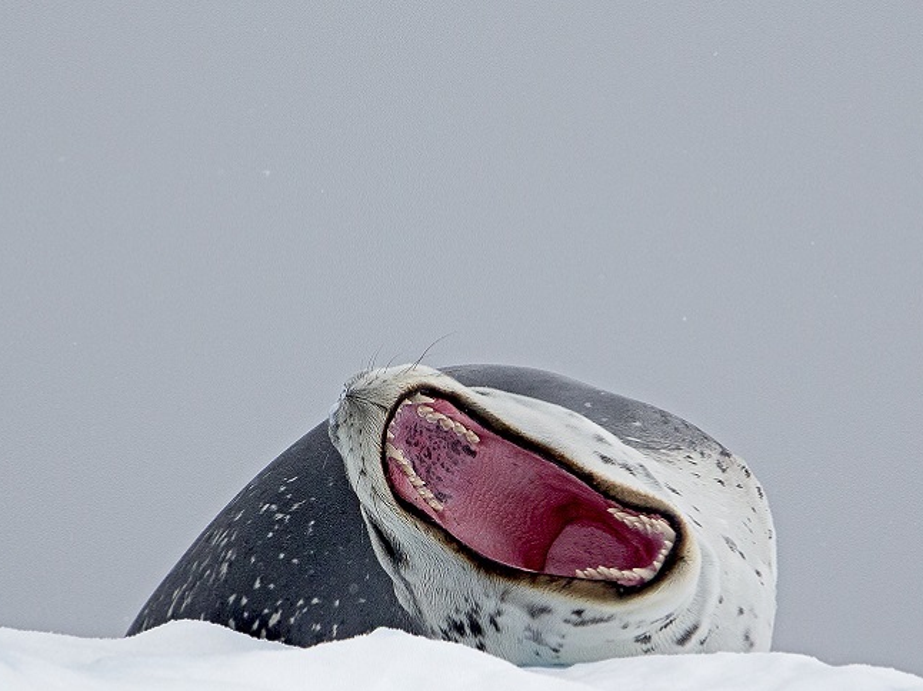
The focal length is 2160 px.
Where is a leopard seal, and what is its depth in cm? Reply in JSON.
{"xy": [493, 527], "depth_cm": 286.3}
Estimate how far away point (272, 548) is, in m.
3.39
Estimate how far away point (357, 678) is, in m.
2.29
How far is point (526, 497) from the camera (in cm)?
283.6
